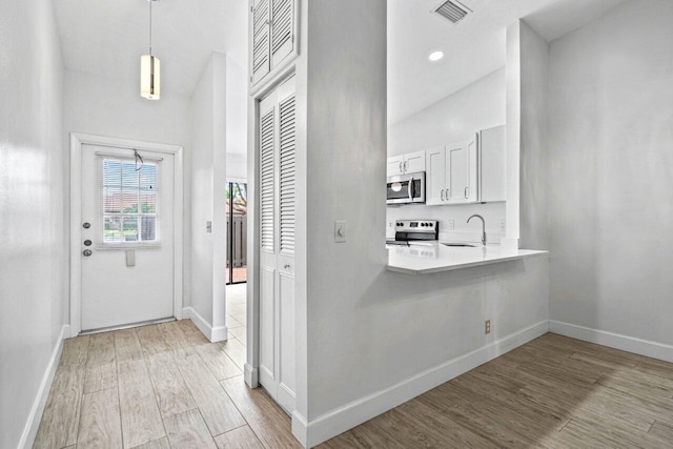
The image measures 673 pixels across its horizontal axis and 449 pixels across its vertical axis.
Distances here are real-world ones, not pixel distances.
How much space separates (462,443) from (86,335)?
355 centimetres

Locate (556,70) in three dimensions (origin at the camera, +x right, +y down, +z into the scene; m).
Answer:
(2.24, -1.56, 3.35)

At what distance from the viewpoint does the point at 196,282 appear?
3.72 metres

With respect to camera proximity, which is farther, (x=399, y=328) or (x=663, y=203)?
(x=663, y=203)

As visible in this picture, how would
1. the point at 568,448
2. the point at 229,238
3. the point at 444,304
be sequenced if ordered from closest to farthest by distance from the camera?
the point at 568,448
the point at 444,304
the point at 229,238

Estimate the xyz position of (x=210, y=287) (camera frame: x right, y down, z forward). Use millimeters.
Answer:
(-1229, 617, 3229)

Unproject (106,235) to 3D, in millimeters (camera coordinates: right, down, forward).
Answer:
(-2463, 113, 3539)

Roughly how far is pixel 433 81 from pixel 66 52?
379 centimetres

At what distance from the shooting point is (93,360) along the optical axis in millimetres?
2730

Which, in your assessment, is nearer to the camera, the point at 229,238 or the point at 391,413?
the point at 391,413

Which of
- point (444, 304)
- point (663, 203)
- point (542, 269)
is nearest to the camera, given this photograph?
point (444, 304)

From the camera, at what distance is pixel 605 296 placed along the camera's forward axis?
304 cm

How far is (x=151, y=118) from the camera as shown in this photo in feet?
12.2

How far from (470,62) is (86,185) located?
4.32 meters

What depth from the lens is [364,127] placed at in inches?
73.5

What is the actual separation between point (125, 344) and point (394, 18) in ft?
12.6

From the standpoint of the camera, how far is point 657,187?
2.74m

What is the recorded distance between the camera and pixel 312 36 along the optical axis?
65.8 inches

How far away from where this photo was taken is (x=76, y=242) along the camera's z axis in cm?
334

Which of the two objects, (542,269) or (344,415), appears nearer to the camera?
(344,415)

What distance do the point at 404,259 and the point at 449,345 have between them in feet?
2.43

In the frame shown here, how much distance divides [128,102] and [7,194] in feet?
8.75

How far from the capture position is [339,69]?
176cm
